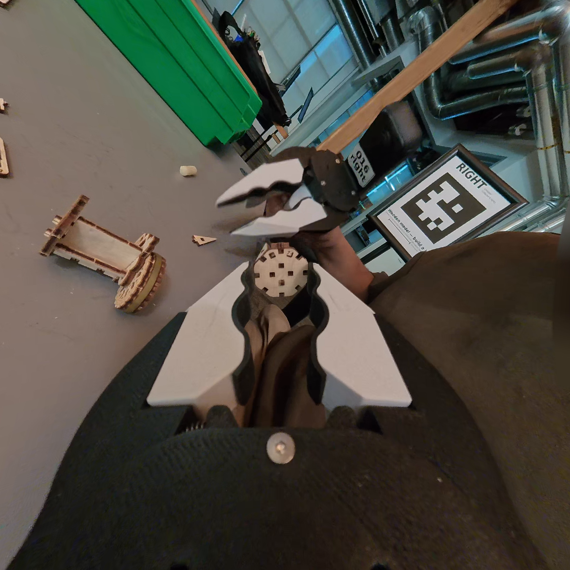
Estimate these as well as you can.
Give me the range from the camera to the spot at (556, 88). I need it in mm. Somewhere near 1748 millimeters.
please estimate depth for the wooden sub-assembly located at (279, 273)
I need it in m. About 0.138 meters.
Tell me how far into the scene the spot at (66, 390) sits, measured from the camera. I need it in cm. Somewhere near 9.5 centimeters.
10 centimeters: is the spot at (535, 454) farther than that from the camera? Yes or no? Yes
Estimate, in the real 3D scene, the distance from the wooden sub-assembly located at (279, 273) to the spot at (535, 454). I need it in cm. Straight line: 19.4 centimeters.
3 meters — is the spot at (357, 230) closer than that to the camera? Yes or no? No
